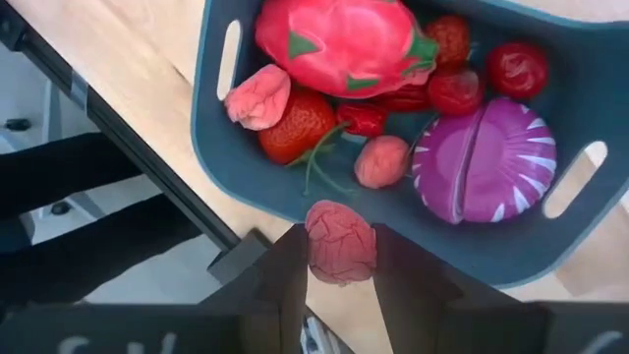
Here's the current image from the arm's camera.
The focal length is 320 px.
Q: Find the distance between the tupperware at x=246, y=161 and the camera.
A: 6.0 in
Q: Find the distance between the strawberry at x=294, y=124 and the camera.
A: 5.8 in
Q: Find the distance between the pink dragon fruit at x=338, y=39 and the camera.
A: 4.6 in
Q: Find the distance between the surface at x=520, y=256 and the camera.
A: 5.0 in
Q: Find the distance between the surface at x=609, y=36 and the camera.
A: 4.0 in
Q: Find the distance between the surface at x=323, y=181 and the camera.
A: 6.4 in
